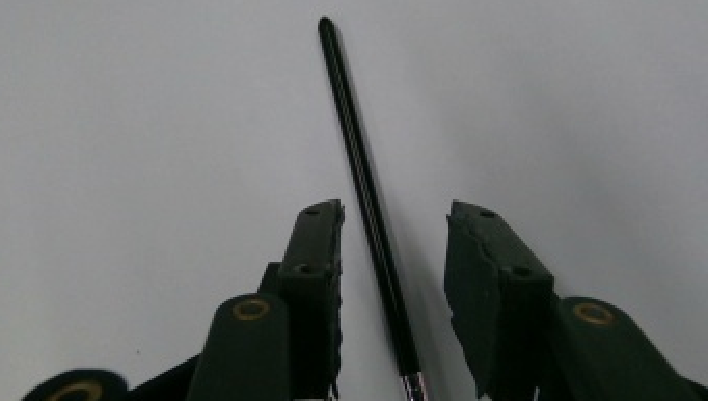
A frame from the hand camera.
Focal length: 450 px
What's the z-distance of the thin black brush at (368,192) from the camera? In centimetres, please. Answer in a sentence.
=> Relative to the camera, the thin black brush at (368,192) sits at a depth of 13.4 centimetres.
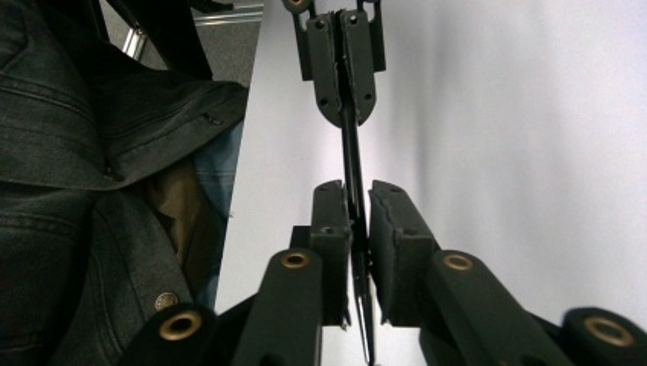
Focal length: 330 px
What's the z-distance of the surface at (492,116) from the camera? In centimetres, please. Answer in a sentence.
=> Relative to the camera, the surface at (492,116) sits at a depth of 20.8 centimetres.
